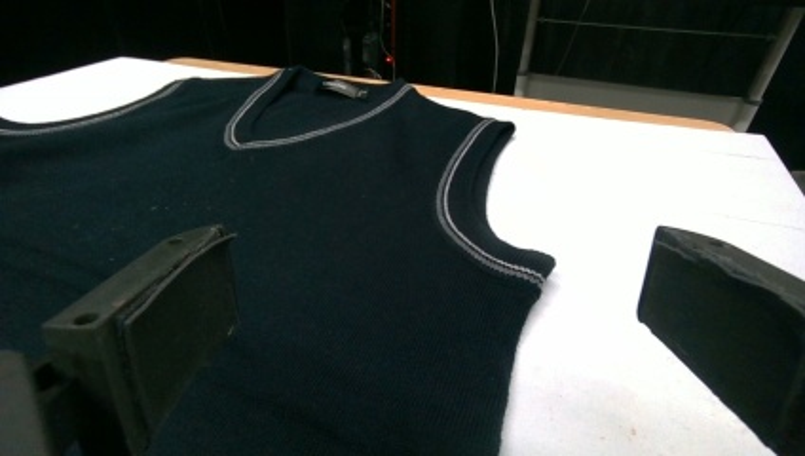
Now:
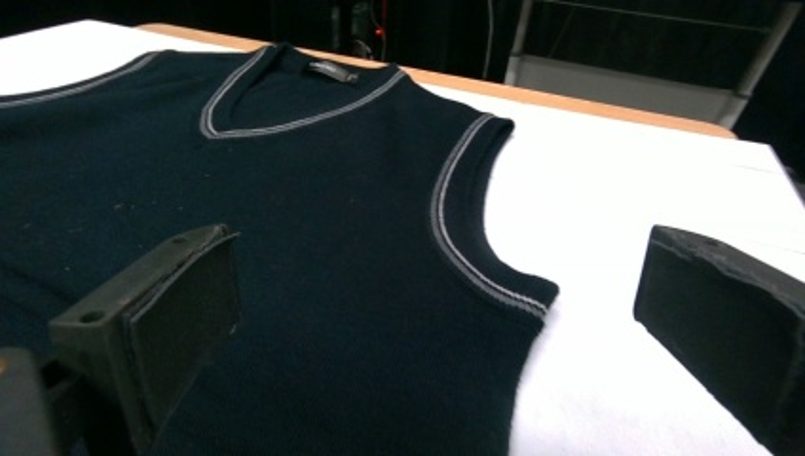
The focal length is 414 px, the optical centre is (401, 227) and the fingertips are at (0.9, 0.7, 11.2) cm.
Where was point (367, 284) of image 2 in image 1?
[377, 263]
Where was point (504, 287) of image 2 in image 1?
[503, 261]
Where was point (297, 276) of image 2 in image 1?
[314, 260]
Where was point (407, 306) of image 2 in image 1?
[413, 280]
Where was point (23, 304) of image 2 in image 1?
[77, 286]
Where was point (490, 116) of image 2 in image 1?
[491, 120]
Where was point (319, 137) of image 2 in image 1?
[333, 145]
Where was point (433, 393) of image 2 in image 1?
[438, 350]
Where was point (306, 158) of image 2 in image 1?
[321, 163]
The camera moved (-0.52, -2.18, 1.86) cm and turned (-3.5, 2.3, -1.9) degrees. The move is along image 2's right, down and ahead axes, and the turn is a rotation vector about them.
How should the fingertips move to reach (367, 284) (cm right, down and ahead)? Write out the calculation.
In image 1: (377, 263)
Lens distortion: small
Corrected for the turn = (377, 263) rotated by (3.5, -2.3, 1.9) degrees = (360, 237)
Shift in y = 237 - 284 = -47 px
Pixels from centre = 237 - 227 = 10 px
Depth = (focal length * move down - pixels from centre * move ahead) / shift = (414 * (-2.18) - 10 * 1.86) / (-47) = (-902.52 - 18.6) / (-47) = -921.12 / (-47) = 19.6 cm
Right of the camera = (x - centre x) * depth / focal length = (367 - 401) * 19.6 / 414 = -1.6 cm
Down from the camera = (y - centre y) * depth / focal length = (284 - 227) * 19.6 / 414 = 2.7 cm
From the fingertips = (right, down, depth) - fingertips = (-1.6, 2.7, 19.6) - (0.9, 0.7, 11.2) = (-2.5, 2.0, 8.4) cm
Between the fingers? no
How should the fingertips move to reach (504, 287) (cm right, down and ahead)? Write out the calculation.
In image 1: (503, 261)
Lens distortion: small
Corrected for the turn = (503, 261) rotated by (3.5, -2.3, 1.9) degrees = (484, 238)
Shift in y = 238 - 287 = -49 px
Pixels from centre = 238 - 227 = 11 px
Depth = (focal length * move down - pixels from centre * move ahead) / shift = (414 * (-2.18) - 11 * 1.86) / (-49) = (-902.52 - 20.46) / (-49) = -922.98 / (-49) = 18.8 cm
Right of the camera = (x - centre x) * depth / focal length = (504 - 401) * 18.8 / 414 = 4.7 cm
Down from the camera = (y - centre y) * depth / focal length = (287 - 227) * 18.8 / 414 = 2.7 cm
From the fingertips = (right, down, depth) - fingertips = (4.7, 2.7, 18.8) - (0.9, 0.7, 11.2) = (3.8, 2.0, 7.6) cm
Between the fingers? no
